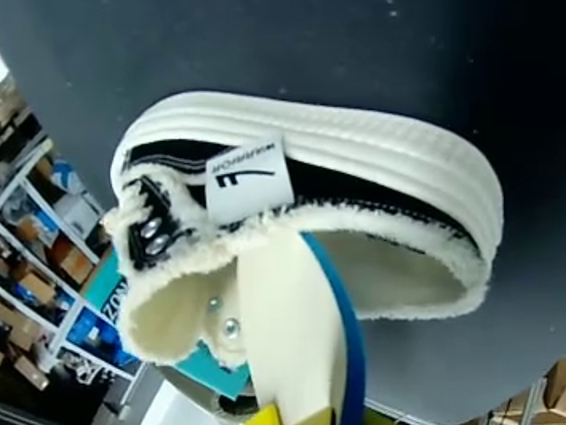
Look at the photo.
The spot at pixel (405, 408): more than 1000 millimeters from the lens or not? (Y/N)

N

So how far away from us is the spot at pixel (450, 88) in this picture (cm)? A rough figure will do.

11 centimeters

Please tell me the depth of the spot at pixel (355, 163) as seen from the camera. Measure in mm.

118 millimeters

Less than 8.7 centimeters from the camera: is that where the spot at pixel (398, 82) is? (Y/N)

N

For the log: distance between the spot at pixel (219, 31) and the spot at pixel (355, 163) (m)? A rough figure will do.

0.10 meters

